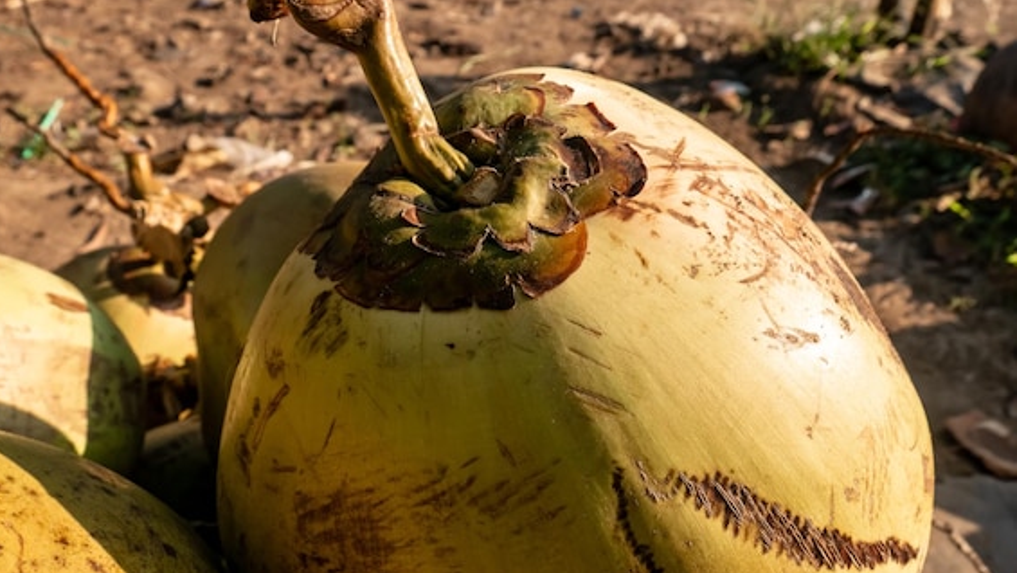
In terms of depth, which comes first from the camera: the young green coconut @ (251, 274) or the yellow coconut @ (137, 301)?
the young green coconut
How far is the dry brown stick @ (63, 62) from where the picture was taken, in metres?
about 0.807 metres
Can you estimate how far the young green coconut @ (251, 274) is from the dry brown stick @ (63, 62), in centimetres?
about 16.9 centimetres
